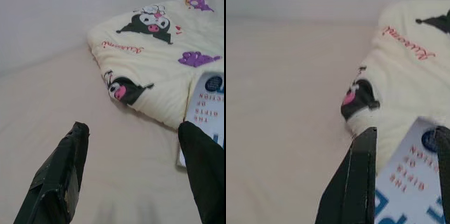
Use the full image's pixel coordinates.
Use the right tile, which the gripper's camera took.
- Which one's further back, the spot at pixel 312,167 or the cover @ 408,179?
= spot at pixel 312,167
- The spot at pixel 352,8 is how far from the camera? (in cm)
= 89.0
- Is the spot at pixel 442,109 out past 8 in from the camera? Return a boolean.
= true
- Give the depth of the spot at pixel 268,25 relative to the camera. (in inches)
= 37.3
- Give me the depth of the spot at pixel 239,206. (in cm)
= 44.9
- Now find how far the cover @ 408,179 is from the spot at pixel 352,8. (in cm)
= 68.1
